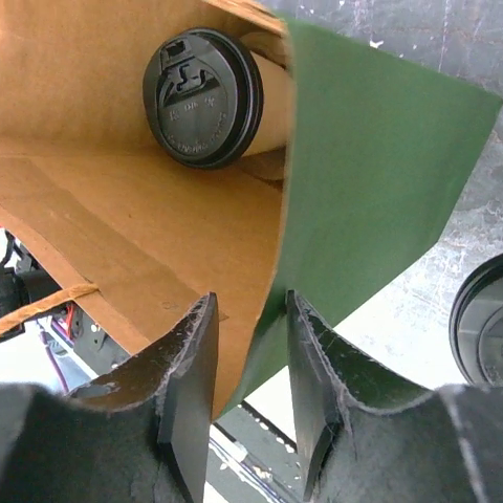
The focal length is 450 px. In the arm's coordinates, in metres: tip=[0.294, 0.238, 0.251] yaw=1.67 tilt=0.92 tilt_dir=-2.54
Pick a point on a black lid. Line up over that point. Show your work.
Black lid: pixel (201, 84)
Going straight down, the gripper lands at: (420, 244)
Offset right in the image: about -0.107 m
Offset up in the image: about 0.107 m
Image right, in the arm's axes = (cos(yaw), sin(yaw)) = (cos(1.67), sin(1.67)) = (-0.099, 0.995)
Image up, in the arm's axes = (-sin(yaw), cos(yaw)) = (-0.995, -0.099)
Move = offset right * image right + offset up * image up = -0.107 * (-0.099, 0.995) + 0.107 * (-0.995, -0.099) = (-0.096, -0.117) m
Goal = tip + move = (0.294, 0.238) + (-0.096, -0.117) = (0.198, 0.121) m
Distance to move = sqrt((-0.096)^2 + (-0.117)^2) = 0.151 m
Lined up before the move (within 0.02 m)? 0.151 >= 0.02, so no
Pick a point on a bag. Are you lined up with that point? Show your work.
Bag: pixel (22, 68)
Going straight down, the gripper lands at: (420, 244)
Offset right in the image: about -0.164 m
Offset up in the image: about 0.107 m
Image right, in the arm's axes = (cos(yaw), sin(yaw)) = (cos(1.67), sin(1.67)) = (-0.099, 0.995)
Image up, in the arm's axes = (-sin(yaw), cos(yaw)) = (-0.995, -0.099)
Move = offset right * image right + offset up * image up = -0.164 * (-0.099, 0.995) + 0.107 * (-0.995, -0.099) = (-0.090, -0.174) m
Goal = tip + move = (0.294, 0.238) + (-0.090, -0.174) = (0.204, 0.064) m
Distance to move = sqrt((-0.090)^2 + (-0.174)^2) = 0.196 m
Lined up (within 0.02 m)? 0.196 >= 0.02, so no
